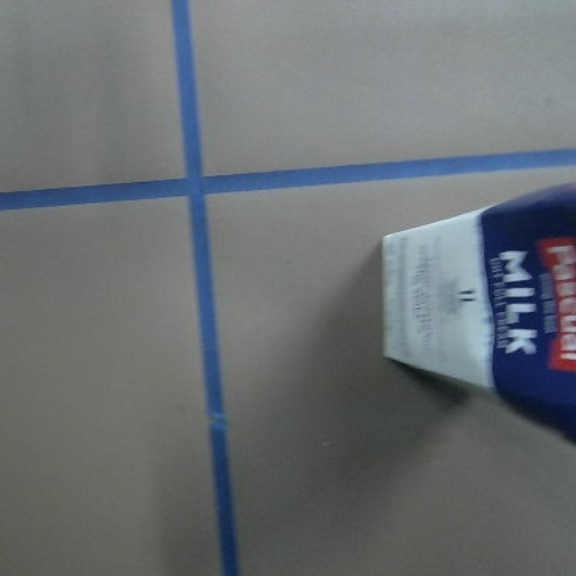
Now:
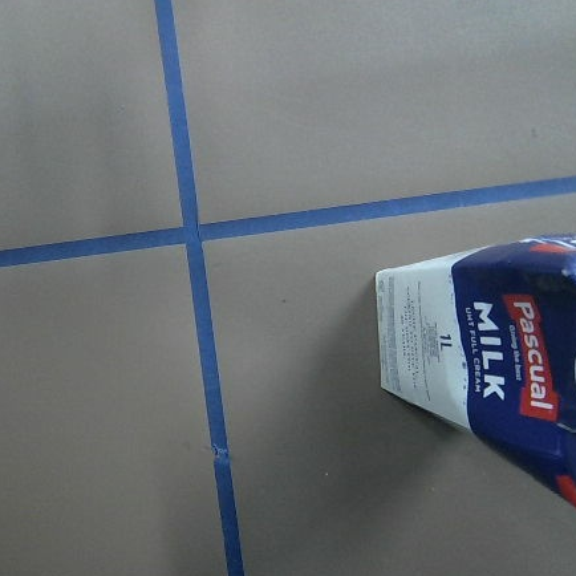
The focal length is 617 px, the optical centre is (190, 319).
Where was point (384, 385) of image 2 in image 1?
[387, 353]
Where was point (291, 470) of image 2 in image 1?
[288, 438]
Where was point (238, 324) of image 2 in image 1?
[239, 284]
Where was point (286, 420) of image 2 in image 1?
[285, 386]
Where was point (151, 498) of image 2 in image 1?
[142, 463]
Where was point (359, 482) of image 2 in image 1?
[358, 453]
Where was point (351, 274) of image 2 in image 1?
[358, 235]
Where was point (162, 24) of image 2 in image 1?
out of view
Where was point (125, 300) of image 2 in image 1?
[121, 254]
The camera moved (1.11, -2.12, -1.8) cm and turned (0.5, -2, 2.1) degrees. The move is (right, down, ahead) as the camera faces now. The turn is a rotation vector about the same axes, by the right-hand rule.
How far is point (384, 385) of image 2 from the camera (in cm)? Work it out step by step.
Same point in image 1: (387, 353)
Lens distortion: small
With the camera's turn undone = (387, 353) rotated by (-0.5, 2, -2.1) degrees = (412, 351)
Disparity in y = 351 - 385 = -34 px
Pixels from centre = 351 - 319 = 32 px
Depth = (focal length × move down - pixels from centre × move ahead) / disparity = (617 × (-2.12) - 32 × (-1.8)) / (-34) = (-1308.04 - (-57.6)) / (-34) = -1250.44 / (-34) = 36.8 cm
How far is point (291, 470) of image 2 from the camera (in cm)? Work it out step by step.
Same point in image 1: (288, 438)
Lens distortion: small
With the camera's turn undone = (288, 438) rotated by (-0.5, 2, -2.1) degrees = (315, 440)
Disparity in y = 440 - 470 = -30 px
Pixels from centre = 440 - 319 = 121 px
Depth = (focal length × move down - pixels from centre × move ahead) / disparity = (617 × (-2.12) - 121 × (-1.8)) / (-30) = (-1308.04 - (-217.8)) / (-30) = -1090.24 / (-30) = 36.3 cm
